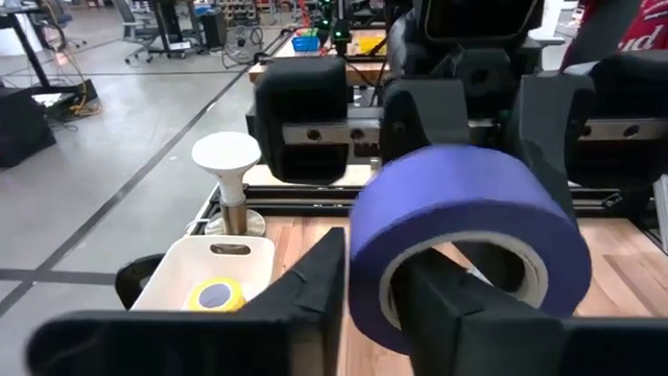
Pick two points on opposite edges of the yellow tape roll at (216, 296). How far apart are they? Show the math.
Physical size ≈ 6.5 cm
Edge pixels: (190, 295), (242, 295)
Size in pixels = 242 - 190 = 52 px
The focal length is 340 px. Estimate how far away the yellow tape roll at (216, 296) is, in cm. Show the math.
Depth = focal length · physical size / size in pixels = 340 · 6.5 / 52 = 42.5 cm
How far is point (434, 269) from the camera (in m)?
0.076
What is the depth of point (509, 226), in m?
0.085
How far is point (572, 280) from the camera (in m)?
0.092
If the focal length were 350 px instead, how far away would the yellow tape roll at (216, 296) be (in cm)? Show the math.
Depth = focal length · physical size / size in pixels = 350 · 6.5 / 52 = 43.8 cm
